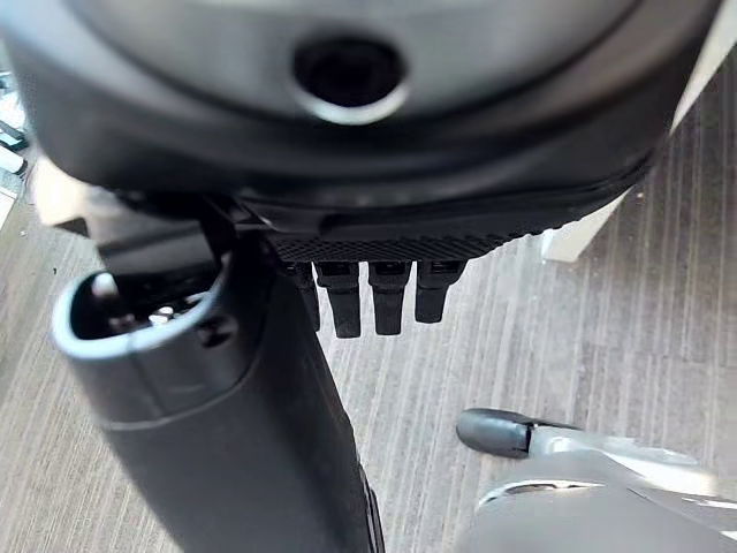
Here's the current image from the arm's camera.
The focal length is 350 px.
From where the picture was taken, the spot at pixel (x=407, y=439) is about 62 cm away.
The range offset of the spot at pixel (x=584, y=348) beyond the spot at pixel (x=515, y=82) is 52 cm.
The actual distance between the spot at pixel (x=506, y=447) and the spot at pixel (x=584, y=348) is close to 20 cm.
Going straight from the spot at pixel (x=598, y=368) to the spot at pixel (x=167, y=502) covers 64 cm.
